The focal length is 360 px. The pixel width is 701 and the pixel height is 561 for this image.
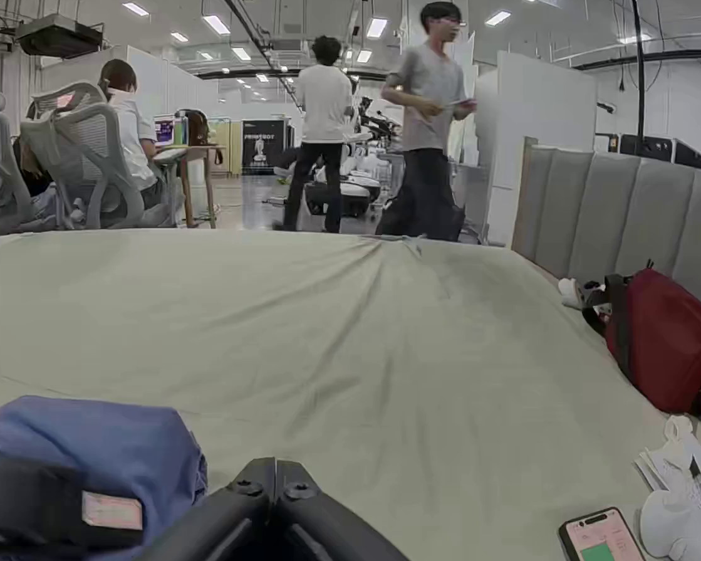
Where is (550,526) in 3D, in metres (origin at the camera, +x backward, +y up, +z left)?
(-0.237, -0.206, -0.189)

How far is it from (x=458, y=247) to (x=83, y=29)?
23.601 feet

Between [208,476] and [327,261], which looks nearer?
[208,476]

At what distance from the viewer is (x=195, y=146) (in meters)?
1.812

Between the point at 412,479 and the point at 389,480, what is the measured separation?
0.022 m

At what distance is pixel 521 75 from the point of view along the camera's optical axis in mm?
2559

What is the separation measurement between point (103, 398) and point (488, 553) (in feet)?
1.335

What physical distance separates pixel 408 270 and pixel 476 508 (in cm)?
59.4

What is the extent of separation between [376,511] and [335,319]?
0.332m

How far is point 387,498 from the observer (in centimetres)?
26.3

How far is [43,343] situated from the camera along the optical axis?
37.7 centimetres

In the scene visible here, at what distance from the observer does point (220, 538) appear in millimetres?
60

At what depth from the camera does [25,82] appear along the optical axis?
406.5cm

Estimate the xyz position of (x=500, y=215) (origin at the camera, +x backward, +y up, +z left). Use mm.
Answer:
(-3037, 580, -1353)

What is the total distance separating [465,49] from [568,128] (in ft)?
4.636

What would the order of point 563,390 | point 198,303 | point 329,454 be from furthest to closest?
1. point 198,303
2. point 563,390
3. point 329,454

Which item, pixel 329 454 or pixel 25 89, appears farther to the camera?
pixel 25 89

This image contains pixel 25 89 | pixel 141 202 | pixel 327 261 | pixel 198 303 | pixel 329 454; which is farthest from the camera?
pixel 25 89

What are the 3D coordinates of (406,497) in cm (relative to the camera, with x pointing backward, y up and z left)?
(-26.6, -18.1, -5.5)

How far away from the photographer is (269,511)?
0.260 feet

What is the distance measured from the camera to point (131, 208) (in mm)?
1273

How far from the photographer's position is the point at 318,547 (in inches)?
2.49

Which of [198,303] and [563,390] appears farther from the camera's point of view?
[198,303]
